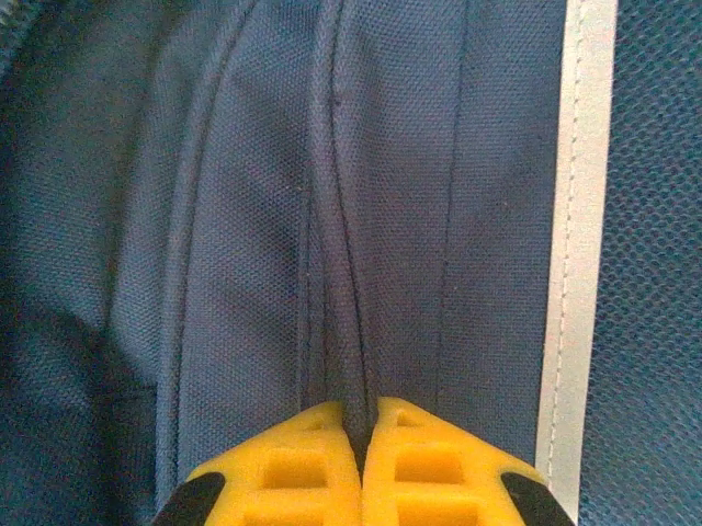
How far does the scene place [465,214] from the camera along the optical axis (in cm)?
9.3

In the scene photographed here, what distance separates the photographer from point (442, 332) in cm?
9.6

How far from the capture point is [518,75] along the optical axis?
93 millimetres

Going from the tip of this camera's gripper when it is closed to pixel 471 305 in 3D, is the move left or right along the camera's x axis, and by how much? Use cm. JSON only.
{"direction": "right", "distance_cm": 2.4}

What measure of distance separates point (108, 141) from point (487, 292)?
0.089 m

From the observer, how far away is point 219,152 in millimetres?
90

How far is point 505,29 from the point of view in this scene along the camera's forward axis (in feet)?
0.304

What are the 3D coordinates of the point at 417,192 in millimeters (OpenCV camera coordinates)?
(14, -16, 92)

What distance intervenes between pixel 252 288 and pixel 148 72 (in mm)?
52

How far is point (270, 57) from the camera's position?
0.092 metres

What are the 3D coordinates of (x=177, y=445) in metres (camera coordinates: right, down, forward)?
(-0.037, 0.037, 0.091)

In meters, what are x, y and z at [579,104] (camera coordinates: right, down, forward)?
(0.049, -0.035, 0.093)

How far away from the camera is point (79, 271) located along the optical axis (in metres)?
0.092

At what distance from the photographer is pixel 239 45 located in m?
0.091

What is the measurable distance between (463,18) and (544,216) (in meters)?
0.046

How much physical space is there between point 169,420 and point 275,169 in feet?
0.188

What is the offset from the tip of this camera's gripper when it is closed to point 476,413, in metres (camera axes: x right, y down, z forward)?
(0.026, -0.002, 0.004)

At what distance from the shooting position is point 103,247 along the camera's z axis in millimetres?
93

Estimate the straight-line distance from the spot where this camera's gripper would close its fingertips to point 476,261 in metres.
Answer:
0.044

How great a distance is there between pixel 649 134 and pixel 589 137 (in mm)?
13
